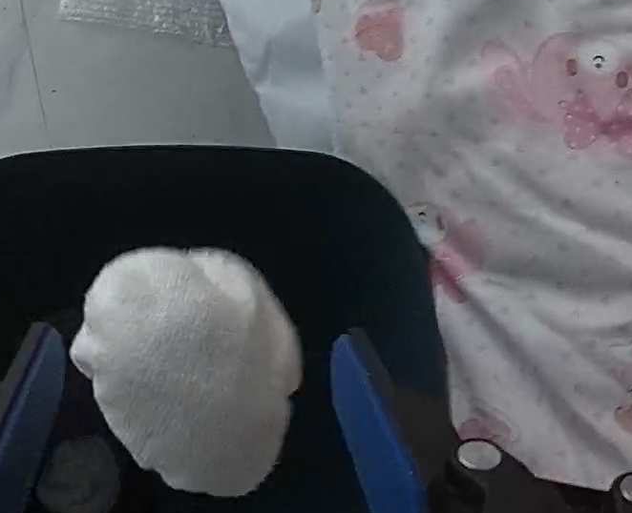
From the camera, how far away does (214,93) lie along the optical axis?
0.560 m

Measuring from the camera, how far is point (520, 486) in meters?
0.077

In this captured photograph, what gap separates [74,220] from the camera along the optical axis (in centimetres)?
23.8

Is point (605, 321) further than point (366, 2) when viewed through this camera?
No

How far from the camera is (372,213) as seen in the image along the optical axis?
0.270m

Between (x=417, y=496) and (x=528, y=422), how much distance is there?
0.158 m

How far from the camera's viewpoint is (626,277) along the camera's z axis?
182 millimetres

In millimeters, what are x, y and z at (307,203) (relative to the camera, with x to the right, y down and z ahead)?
(-4, -24, 271)

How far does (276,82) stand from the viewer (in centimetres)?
34.3

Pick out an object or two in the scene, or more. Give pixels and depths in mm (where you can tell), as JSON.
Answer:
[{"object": "pink-patterned quilt", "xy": [629, 35], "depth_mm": 172}, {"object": "white crumpled wad", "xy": [195, 379]}]

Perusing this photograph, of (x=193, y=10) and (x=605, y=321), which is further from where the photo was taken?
(x=193, y=10)

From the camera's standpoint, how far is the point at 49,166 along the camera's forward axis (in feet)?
0.700

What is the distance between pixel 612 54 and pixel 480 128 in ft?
0.199

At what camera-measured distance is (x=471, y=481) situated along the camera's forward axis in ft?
0.258

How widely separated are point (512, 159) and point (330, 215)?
3.77 inches

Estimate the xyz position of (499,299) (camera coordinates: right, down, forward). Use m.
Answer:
(0.074, 0.018, 0.228)

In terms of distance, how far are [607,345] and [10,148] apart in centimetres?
48.9

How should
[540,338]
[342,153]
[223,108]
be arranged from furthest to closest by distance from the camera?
1. [223,108]
2. [342,153]
3. [540,338]
